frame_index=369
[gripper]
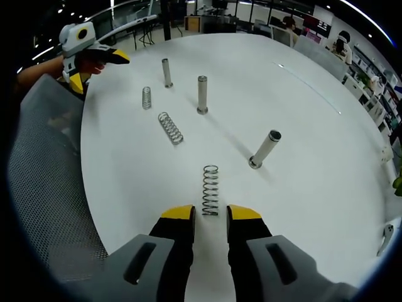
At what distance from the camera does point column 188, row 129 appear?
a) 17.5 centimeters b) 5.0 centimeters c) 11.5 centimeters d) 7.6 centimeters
a
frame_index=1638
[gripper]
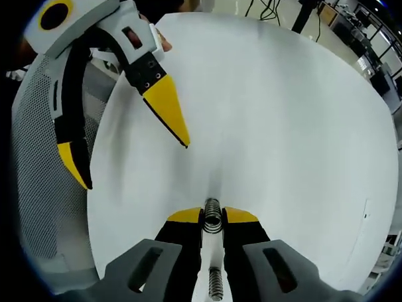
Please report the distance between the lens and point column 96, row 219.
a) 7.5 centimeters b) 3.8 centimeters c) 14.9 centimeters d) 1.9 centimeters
c
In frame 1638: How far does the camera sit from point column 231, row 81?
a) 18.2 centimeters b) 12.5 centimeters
a
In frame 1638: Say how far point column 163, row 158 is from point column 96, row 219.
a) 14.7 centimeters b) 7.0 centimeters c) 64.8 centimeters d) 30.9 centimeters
a
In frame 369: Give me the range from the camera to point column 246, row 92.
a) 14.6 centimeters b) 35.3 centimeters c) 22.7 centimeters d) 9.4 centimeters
c
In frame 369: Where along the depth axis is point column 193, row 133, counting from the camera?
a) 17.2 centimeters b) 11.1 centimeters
a
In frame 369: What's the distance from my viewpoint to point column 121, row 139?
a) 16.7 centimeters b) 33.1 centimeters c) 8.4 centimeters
a
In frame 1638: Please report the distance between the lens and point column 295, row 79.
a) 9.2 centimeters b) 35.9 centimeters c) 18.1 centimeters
c
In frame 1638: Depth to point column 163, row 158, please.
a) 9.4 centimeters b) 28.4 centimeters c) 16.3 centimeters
c
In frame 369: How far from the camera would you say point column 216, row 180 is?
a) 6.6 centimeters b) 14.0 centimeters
b
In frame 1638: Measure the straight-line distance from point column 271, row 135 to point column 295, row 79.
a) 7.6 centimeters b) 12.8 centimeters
b
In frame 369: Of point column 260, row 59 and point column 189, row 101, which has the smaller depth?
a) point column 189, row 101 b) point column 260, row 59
a
